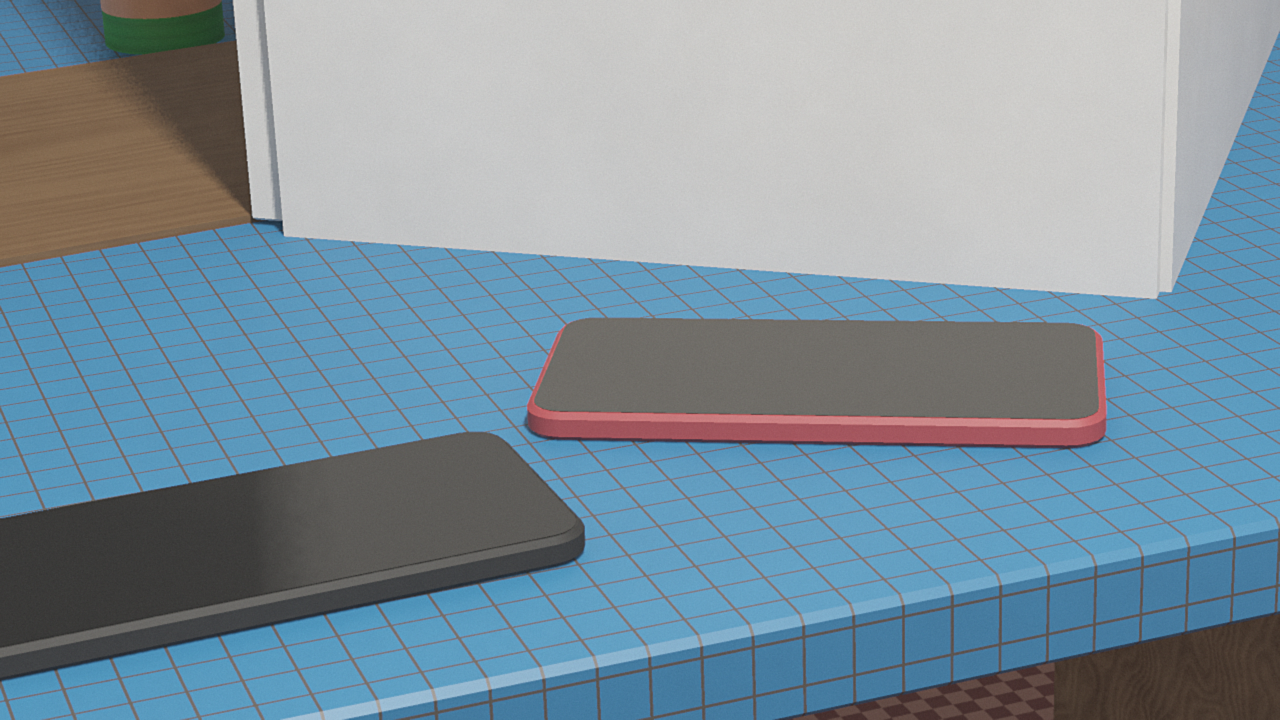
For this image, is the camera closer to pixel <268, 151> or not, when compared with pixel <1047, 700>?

yes

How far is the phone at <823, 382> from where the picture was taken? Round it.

Its depth is about 79 centimeters.

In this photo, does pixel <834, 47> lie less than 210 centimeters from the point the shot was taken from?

yes

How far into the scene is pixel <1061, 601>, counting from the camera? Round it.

70 centimeters, roughly.

